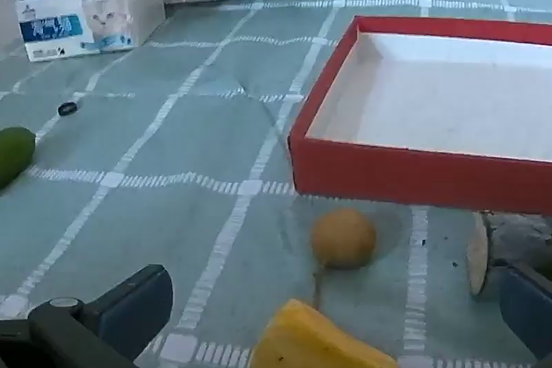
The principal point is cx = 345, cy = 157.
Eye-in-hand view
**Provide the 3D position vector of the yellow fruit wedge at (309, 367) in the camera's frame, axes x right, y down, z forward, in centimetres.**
(-0.9, 6.8, 14.9)

